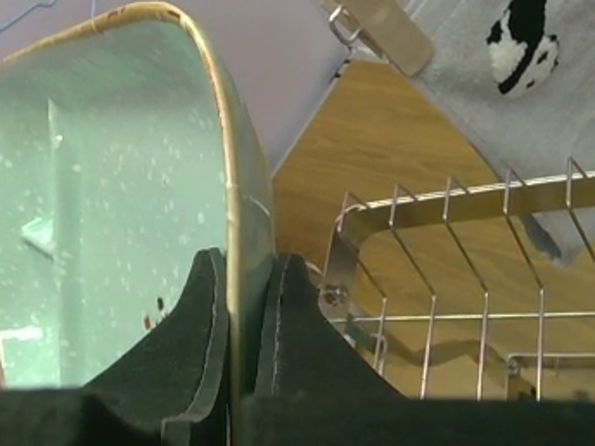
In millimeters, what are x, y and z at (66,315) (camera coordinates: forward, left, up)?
(254, 86, -34)

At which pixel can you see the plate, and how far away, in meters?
(92, 194), 0.245 meters

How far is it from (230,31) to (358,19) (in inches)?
27.45

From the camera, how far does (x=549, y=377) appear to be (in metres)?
0.654

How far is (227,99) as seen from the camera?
136 millimetres

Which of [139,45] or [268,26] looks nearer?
[139,45]

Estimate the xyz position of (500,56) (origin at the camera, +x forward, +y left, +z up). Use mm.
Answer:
(353, -107, 88)

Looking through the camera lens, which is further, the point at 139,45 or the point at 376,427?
the point at 139,45

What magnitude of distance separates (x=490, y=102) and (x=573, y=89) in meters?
0.073

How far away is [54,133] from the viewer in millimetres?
257

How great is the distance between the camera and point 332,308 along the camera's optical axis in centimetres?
37.6

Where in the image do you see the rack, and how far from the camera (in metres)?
(505, 280), 0.730 metres

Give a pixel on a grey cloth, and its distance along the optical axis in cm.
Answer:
(557,19), 36.7 cm

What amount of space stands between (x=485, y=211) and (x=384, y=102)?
0.640 meters

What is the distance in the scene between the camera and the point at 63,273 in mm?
255

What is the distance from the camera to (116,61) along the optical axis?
0.203m

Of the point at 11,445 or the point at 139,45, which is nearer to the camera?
the point at 11,445

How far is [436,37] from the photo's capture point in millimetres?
329

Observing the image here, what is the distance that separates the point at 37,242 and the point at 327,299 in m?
0.164

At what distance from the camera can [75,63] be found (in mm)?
220
